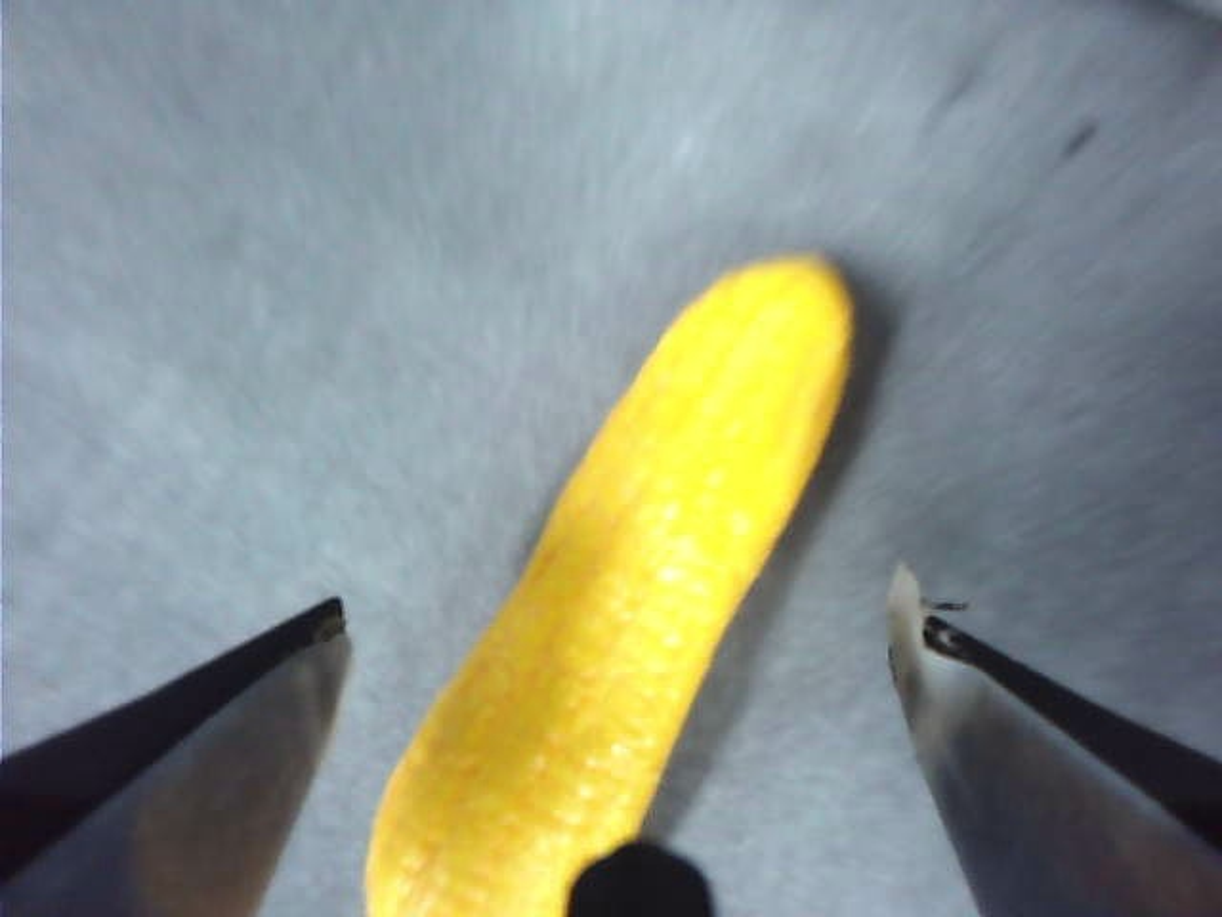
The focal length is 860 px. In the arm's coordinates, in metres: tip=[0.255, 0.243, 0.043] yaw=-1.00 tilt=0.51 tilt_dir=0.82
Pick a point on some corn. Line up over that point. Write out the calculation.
Corn: at (527, 772)
Spot straight below the gripper: (626, 621)
Error right in the picture ≈ -0.015 m
Error up in the picture ≈ -0.023 m
Picture right, in the arm's axes = (cos(yaw), sin(yaw)) = (cos(-1.00), sin(-1.00)) = (0.540, -0.841)
Picture up, in the arm's axes = (-sin(yaw), cos(yaw)) = (0.841, 0.540)
Move = error right × picture right + error up × picture up = -0.015 × (0.540, -0.841) + (-0.023) × (0.841, 0.540) = (-0.027, 0.000) m
Goal = tip + move = (0.255, 0.243) + (-0.027, 0.000) = (0.228, 0.243) m
Length of the move = √((-0.027)² + 0.000²) = 0.027 m
Lined up already (within 0.02 m)? 0.027 ≥ 0.02, so no
